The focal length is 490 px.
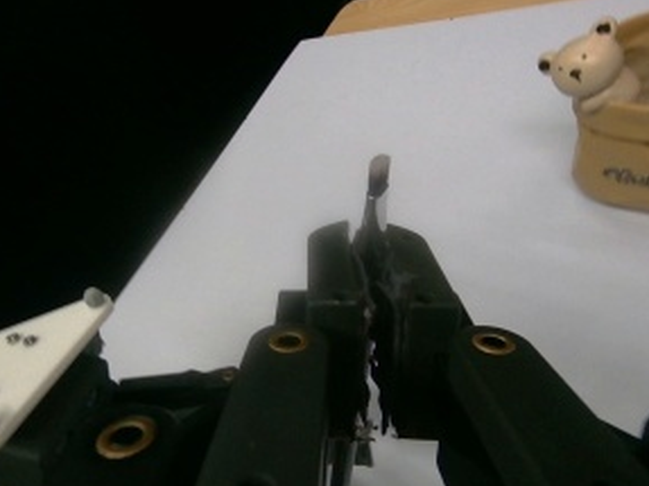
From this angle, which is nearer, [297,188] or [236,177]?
[297,188]

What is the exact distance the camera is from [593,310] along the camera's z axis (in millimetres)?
247

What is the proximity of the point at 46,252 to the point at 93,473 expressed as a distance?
37.10 inches

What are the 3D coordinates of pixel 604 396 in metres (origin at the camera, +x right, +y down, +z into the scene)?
(0.127, 0.069, 0.223)

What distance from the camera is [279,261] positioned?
388 mm

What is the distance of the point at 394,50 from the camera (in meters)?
0.470

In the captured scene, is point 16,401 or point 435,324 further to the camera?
point 16,401

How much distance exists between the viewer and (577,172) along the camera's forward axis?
26.7 centimetres

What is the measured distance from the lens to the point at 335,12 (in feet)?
5.046

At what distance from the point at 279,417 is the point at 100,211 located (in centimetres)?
100.7

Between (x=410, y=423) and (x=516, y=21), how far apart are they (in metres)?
0.408

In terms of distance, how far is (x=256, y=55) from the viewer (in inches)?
51.71

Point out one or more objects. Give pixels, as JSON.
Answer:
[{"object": "rod", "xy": [378, 181]}]

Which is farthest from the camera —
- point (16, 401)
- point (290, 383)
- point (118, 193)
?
point (118, 193)

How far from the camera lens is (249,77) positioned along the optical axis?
1297 mm

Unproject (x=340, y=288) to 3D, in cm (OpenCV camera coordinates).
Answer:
(0.3, 0.8, 8.5)

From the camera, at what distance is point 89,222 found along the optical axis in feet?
3.081

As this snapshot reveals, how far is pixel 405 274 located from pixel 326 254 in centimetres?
1.7
